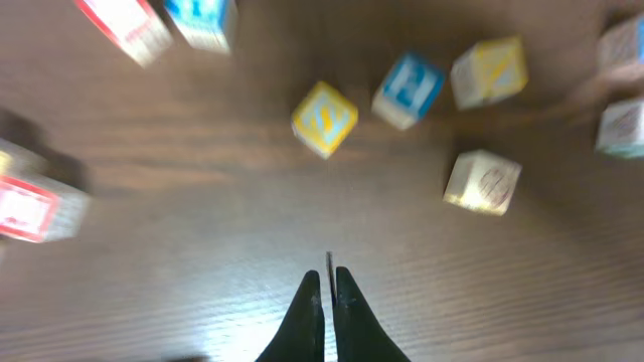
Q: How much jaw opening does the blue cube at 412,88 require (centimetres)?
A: Approx. 3.3 centimetres
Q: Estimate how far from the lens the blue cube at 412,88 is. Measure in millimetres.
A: Approx. 200 millimetres
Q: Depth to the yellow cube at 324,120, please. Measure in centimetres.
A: Approx. 19.5 centimetres
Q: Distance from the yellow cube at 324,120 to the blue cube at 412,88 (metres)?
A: Approx. 0.058 metres
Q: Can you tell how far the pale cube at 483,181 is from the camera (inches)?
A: Approx. 7.9 inches
